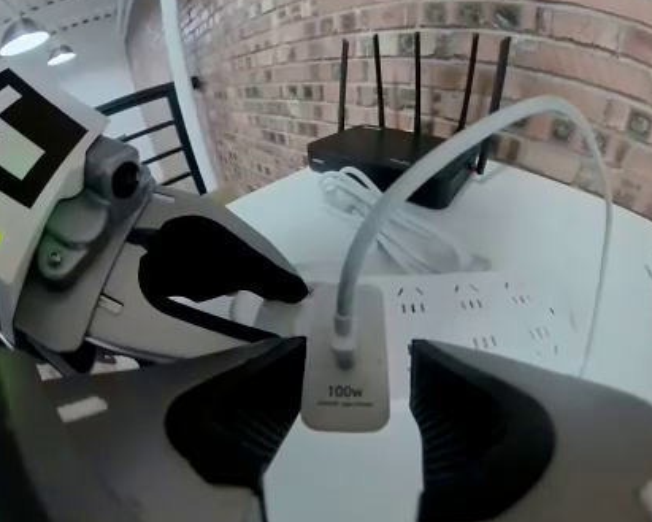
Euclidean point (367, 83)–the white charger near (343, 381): 60 cm
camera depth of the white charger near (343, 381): 10 cm
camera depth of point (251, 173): 120 cm
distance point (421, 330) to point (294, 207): 23 cm
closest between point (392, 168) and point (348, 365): point (348, 365)
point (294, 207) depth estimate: 32 cm
